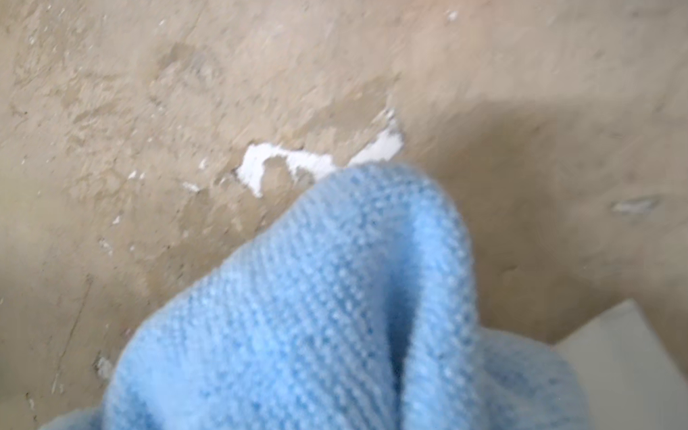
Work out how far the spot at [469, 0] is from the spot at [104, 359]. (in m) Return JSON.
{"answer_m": 0.183}
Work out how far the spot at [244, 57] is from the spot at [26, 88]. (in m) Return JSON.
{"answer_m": 0.189}
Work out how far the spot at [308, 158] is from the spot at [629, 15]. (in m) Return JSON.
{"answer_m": 0.085}
